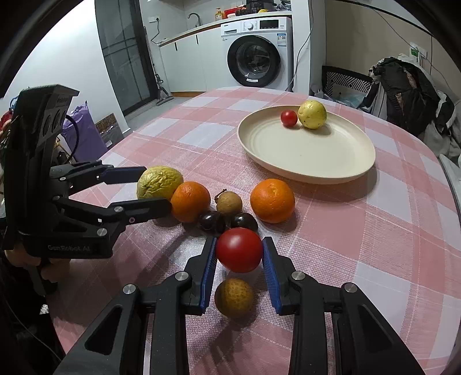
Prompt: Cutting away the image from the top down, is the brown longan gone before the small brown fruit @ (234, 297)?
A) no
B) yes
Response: B

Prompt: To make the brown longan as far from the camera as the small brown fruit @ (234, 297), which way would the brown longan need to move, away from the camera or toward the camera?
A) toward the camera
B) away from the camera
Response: A

